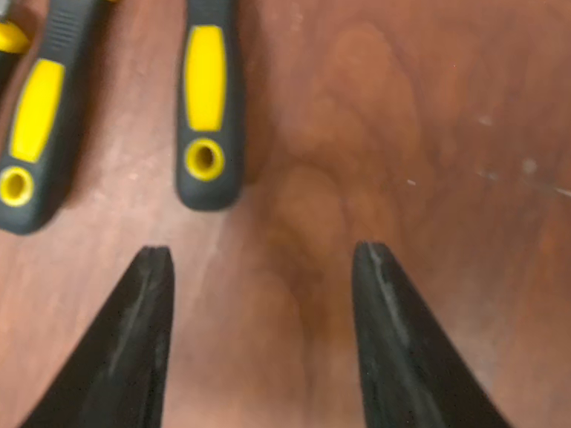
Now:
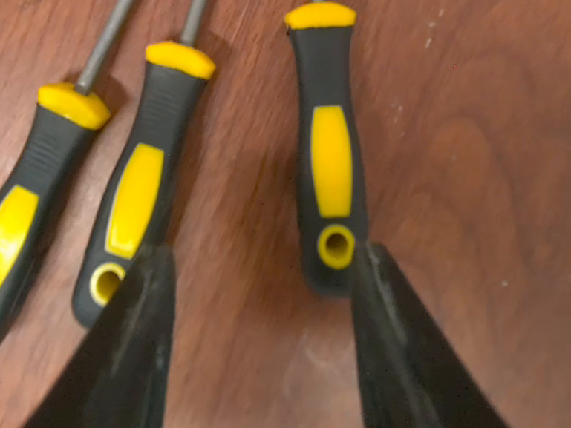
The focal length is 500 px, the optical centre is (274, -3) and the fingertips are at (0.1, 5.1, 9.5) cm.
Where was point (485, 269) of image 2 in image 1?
[391, 169]
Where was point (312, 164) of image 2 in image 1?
[187, 81]
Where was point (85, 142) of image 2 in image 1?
[3, 64]
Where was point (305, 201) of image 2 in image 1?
[179, 116]
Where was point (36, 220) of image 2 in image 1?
out of view
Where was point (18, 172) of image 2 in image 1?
out of view
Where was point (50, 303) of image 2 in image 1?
out of view
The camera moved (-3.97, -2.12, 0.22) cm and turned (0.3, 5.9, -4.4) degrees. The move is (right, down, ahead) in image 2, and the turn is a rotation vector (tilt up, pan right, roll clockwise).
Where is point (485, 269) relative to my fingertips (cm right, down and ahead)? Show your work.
Same point in image 1: (391, 169)
Lens distortion: small
Corrected for the turn = (391, 169) rotated by (-0.3, -5.9, 4.4) degrees = (325, 175)
Shift in x = 325 - 485 = -160 px
Pixels from centre = 325 - 274 = 51 px
Depth = (focal length * move right - pixels from centre * move ahead) / shift = (500 * (-3.97) - 51 * 0.22) / (-160) = (-1985 - 11.22) / (-160) = -1996.22 / (-160) = 12.5 cm
Right of the camera ≈ 5.3 cm
Down from the camera ≈ 6.4 cm
From the fingertips = (right, down, depth) - fingertips = (5.3, 6.4, 12.5) - (0.1, 5.1, 9.5) = (5.2, 1.3, 3.0) cm
Would closing now pinch that exact spot? no
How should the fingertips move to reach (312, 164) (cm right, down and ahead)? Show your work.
Same point in image 1: (187, 81)
Lens distortion: small
Corrected for the turn = (187, 81) rotated by (-0.3, -5.9, 4.4) degrees = (126, 77)
Shift in x = 126 - 312 = -186 px
Pixels from centre = 126 - 274 = -148 px
Depth = (focal length * move right - pixels from centre * move ahead) / shift = (500 * (-3.97) - (-148) * 0.22) / (-186) = (-1985 - (-32.56)) / (-186) = -1952.44 / (-186) = 10.5 cm
Right of the camera ≈ 0.8 cm
Down from the camera ≈ 3.3 cm
From the fingertips = (right, down, depth) - fingertips = (0.8, 3.3, 10.5) - (0.1, 5.1, 9.5) = (0.7, -1.8, 1.0) cm
Would closing now pinch that exact spot? no
